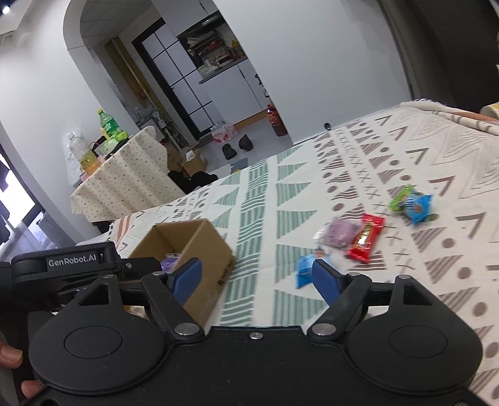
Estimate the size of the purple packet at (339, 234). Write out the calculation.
Real span: about 4.0 cm
Endpoints: (334, 247), (347, 220)
Span in the image = sqrt((347 - 334)^2 + (247 - 220)^2) = 30 px
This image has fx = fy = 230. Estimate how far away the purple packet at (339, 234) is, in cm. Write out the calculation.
Depth = focal length * real span / span in the image = 230 * 4.0 / 30 = 30.7 cm
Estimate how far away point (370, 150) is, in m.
0.40
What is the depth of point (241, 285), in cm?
33.3
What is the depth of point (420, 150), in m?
0.32
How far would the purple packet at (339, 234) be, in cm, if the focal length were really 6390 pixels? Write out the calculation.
Depth = focal length * real span / span in the image = 6390 * 4.0 / 30 = 852.0 cm
